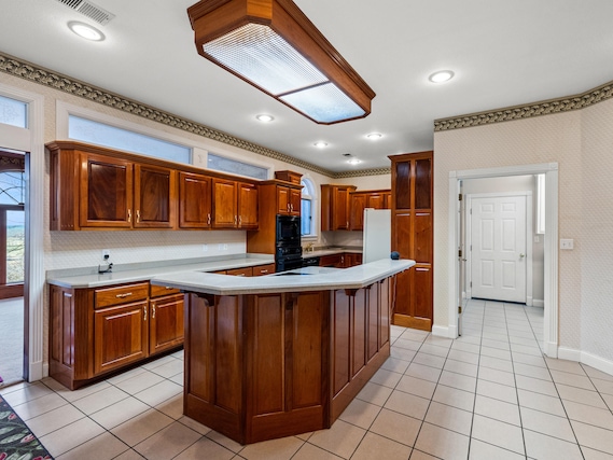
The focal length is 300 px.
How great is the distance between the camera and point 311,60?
6.75ft

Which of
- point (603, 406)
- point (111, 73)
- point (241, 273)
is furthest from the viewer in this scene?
point (241, 273)

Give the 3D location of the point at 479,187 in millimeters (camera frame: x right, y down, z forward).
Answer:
(3536, -854, 5894)

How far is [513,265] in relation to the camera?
555cm

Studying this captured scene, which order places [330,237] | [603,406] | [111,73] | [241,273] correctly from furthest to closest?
[330,237] > [241,273] > [111,73] > [603,406]

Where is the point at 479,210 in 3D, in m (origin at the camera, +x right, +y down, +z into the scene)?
(3.53, -0.39, 5.88)

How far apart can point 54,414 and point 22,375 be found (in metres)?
1.02

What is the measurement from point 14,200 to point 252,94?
6313 millimetres

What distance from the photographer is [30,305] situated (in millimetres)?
2829

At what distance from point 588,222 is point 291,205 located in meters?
3.88

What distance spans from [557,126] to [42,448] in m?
5.31

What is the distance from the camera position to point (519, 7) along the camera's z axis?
1.89m

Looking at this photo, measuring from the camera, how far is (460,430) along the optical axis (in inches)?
80.9

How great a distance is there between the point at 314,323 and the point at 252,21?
1906 millimetres

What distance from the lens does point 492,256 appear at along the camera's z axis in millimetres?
5753

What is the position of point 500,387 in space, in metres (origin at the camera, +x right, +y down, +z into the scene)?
(1.77, 1.43, 2.63)

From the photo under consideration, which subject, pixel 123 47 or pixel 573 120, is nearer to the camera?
pixel 123 47

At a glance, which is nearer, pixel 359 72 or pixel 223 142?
pixel 359 72

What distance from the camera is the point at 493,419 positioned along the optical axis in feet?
7.12

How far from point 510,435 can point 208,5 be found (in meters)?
3.43

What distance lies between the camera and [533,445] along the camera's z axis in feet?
6.19

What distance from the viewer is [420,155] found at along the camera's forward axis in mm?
4202

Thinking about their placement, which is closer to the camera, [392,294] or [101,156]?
[101,156]
